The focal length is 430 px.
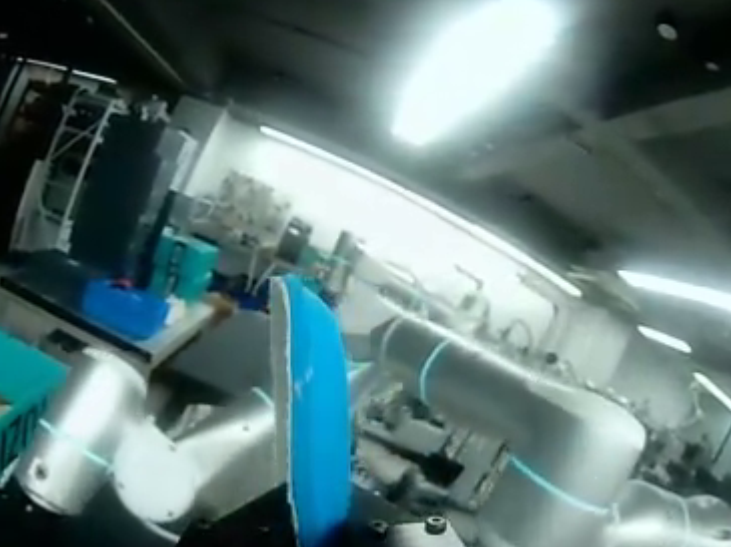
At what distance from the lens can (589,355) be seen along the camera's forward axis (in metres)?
5.523

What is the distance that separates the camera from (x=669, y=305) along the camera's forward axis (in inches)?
192.36

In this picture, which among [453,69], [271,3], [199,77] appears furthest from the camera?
[199,77]

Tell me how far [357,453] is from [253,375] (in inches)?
61.95

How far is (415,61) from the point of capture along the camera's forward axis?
3.424 metres

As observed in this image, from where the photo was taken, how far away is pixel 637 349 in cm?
538.4

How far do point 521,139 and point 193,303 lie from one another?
3320 millimetres

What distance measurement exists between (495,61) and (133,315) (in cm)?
230.9

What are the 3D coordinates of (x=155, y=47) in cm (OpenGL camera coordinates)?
(-227.0, 269.4, -391.2)

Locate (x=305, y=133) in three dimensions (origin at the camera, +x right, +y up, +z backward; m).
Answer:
(-0.788, 1.963, -5.627)

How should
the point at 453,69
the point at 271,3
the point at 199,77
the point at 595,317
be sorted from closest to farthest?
the point at 453,69, the point at 271,3, the point at 199,77, the point at 595,317

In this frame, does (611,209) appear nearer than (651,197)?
No

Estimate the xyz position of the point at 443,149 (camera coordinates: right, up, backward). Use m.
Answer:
(1.024, 1.615, -5.269)

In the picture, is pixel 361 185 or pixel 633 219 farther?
pixel 361 185

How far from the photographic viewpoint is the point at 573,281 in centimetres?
567.3

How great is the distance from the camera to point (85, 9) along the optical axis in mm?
2973

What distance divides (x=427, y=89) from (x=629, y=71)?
1.524m

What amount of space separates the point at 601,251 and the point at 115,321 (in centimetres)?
600.5

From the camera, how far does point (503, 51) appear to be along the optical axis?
2.065m

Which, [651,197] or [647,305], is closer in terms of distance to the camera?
[651,197]

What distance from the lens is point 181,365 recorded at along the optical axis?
1.318 meters

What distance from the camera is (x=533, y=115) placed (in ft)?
11.483

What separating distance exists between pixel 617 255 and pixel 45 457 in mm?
6318
